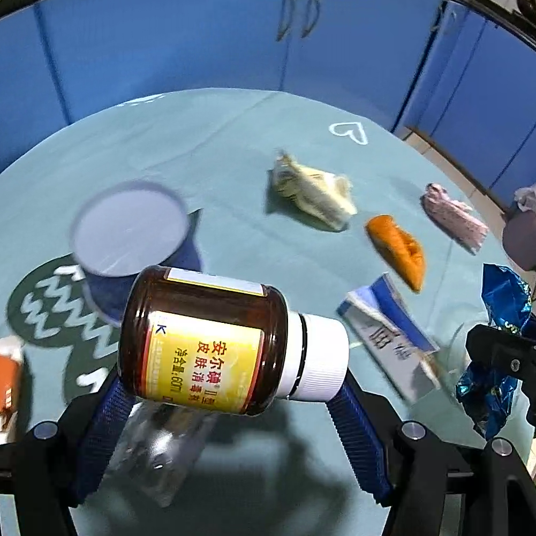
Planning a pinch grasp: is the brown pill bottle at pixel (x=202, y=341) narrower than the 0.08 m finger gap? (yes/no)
Yes.

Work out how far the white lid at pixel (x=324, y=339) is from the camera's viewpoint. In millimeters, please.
It's 96 mm away.

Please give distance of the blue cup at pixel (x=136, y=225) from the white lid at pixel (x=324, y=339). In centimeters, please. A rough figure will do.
My estimate is 13 cm.

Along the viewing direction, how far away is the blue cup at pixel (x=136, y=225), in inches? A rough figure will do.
Roughly 7 in from the viewpoint.

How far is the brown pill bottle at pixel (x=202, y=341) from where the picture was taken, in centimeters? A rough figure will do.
I'd say 9 cm.

